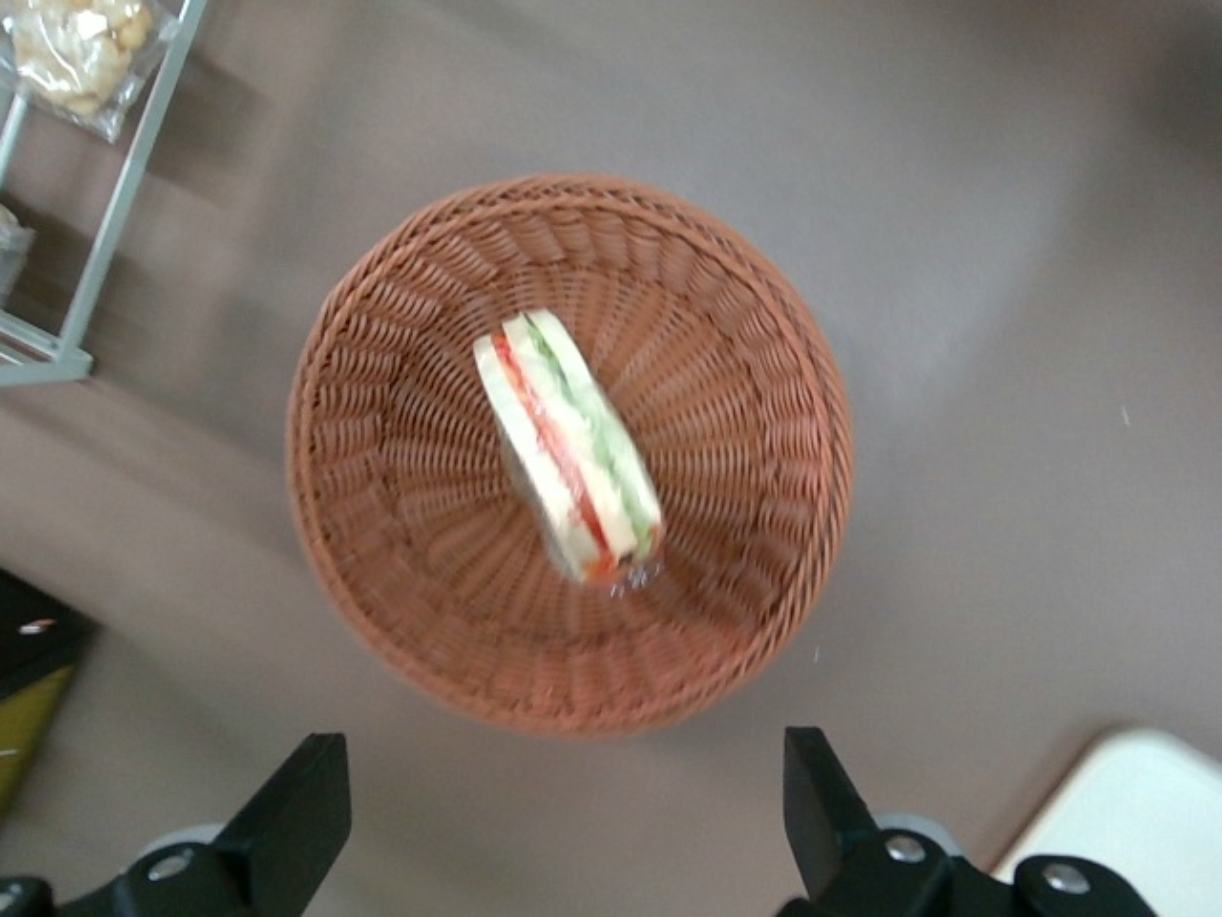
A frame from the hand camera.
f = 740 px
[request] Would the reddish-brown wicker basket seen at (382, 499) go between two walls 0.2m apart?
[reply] No.
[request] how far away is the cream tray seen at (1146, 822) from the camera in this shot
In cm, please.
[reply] 45.7cm.
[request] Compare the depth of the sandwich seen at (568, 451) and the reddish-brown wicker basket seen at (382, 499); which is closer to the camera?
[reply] The sandwich.
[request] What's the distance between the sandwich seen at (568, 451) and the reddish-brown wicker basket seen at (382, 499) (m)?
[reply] 0.155m.
